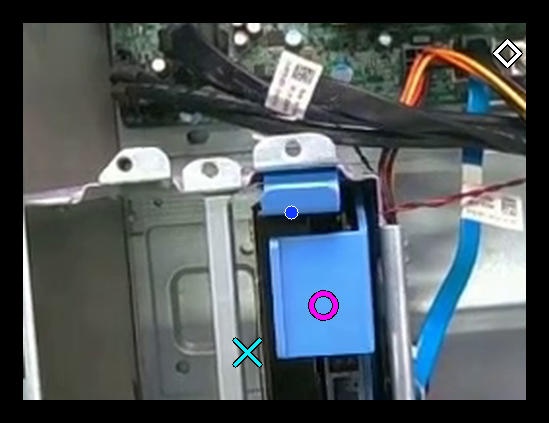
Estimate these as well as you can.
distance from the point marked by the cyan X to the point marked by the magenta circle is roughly 2.1 cm
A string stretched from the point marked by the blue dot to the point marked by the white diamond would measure 15.2 cm.
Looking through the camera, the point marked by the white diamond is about 27.7 cm away.
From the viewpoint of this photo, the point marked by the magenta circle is 16.6 cm away.
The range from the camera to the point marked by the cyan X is 17.3 cm.
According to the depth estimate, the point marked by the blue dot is 16.3 cm from the camera.
